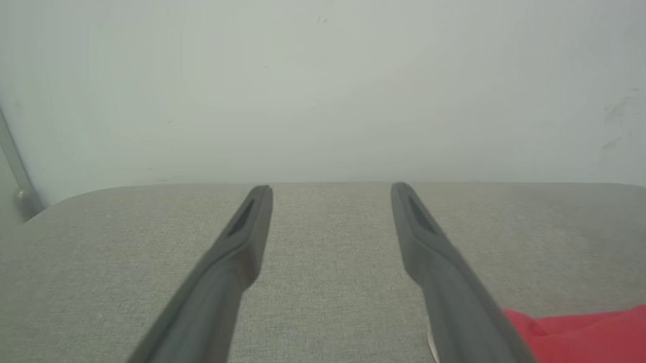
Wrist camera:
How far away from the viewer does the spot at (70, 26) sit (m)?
0.562 m

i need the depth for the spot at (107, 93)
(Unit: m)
0.623 m

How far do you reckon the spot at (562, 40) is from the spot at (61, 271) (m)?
0.905 m

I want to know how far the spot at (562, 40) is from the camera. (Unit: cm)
57.9 cm

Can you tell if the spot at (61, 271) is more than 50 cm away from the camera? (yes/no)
No

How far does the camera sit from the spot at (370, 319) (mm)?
261 mm

